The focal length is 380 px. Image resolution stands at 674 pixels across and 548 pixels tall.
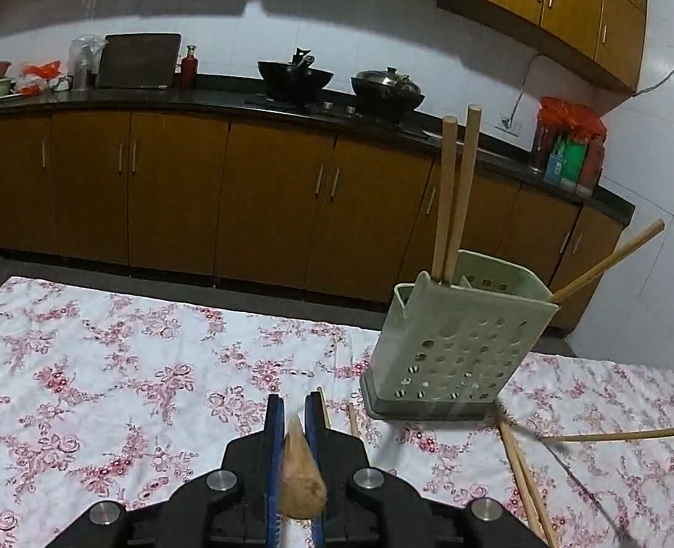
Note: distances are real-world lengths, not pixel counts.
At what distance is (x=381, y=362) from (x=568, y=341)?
2052mm

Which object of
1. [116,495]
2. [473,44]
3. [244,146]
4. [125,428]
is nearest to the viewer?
[116,495]

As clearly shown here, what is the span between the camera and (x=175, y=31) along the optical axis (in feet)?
4.759

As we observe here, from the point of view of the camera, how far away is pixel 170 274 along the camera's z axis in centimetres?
149.7

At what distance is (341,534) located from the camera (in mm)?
59

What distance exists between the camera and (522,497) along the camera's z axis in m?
0.258

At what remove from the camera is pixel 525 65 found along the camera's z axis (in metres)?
1.684

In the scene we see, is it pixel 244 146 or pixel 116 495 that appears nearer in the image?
pixel 116 495

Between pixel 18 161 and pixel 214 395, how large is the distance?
157.7 cm

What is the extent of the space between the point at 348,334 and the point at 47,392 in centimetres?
30.5

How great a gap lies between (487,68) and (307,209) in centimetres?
128.6

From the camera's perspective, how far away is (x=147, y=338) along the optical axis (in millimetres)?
324

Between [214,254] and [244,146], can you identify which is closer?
[244,146]

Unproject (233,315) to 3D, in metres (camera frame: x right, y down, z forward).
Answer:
(-0.109, 0.044, 0.390)

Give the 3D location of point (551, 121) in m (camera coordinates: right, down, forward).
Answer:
(1.171, -0.836, 1.701)

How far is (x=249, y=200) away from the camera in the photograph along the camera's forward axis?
1357 mm

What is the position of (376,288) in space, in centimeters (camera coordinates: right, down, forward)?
(16.7, 6.0, 159.4)

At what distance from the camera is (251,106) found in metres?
1.231

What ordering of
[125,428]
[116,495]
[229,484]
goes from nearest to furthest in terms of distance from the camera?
[229,484] → [116,495] → [125,428]

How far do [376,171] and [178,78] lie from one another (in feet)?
3.478

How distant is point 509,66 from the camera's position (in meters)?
1.684

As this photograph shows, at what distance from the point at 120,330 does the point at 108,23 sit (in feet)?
6.318

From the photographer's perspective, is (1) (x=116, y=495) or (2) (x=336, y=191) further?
(2) (x=336, y=191)
